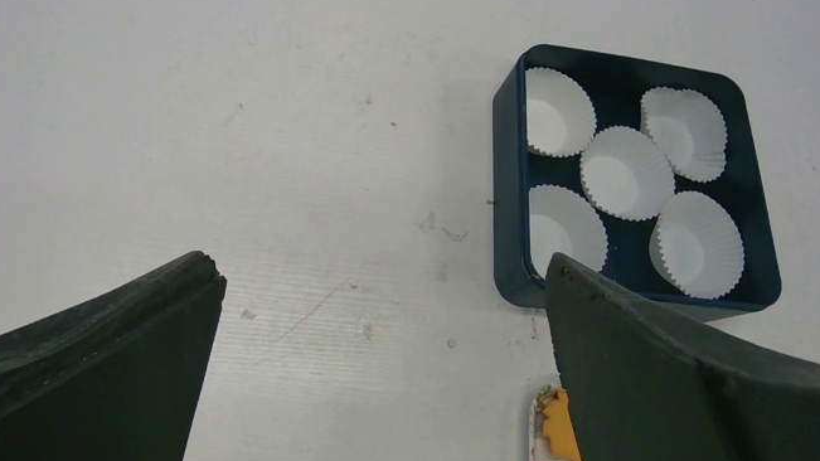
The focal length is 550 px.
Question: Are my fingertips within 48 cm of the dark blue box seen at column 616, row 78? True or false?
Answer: true

